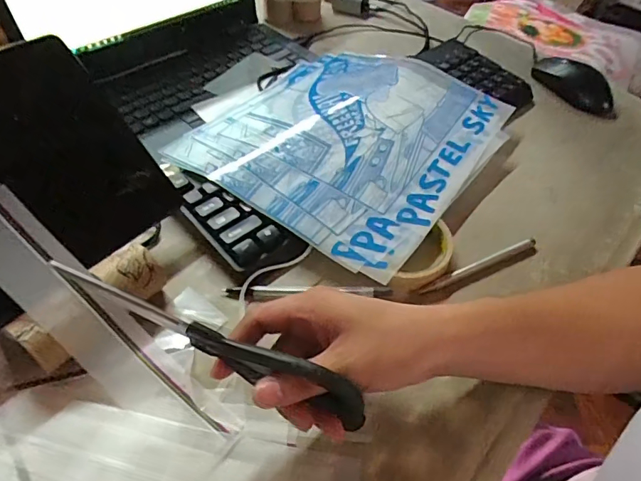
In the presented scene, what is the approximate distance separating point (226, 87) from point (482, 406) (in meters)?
0.447

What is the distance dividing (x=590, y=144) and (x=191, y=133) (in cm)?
46.7

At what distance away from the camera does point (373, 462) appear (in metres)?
0.303

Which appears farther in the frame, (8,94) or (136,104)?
(136,104)

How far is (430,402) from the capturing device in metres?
0.333

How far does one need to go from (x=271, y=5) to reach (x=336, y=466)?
61.3cm

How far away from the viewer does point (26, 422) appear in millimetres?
319

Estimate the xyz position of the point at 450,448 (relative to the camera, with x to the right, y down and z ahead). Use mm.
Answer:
(88, 141, 312)

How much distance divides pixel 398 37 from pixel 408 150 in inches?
11.80

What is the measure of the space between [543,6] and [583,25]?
10.0 centimetres

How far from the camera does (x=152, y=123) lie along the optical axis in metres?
0.522

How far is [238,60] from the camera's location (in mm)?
613

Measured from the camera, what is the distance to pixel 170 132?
501 millimetres

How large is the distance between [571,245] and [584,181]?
0.357 feet

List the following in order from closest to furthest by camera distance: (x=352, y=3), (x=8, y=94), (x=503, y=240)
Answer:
(x=8, y=94) < (x=503, y=240) < (x=352, y=3)

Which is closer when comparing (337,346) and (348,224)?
(337,346)

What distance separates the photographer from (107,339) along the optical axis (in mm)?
338

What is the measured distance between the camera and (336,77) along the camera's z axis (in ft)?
1.839

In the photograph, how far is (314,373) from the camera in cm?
25.2

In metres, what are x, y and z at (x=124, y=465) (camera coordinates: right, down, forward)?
(-0.123, 0.142, 0.301)

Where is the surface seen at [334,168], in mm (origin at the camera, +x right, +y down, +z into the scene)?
(14, -70, 455)

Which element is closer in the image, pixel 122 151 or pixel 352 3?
pixel 122 151

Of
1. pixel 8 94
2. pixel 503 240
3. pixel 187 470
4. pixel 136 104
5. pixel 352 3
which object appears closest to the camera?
pixel 187 470
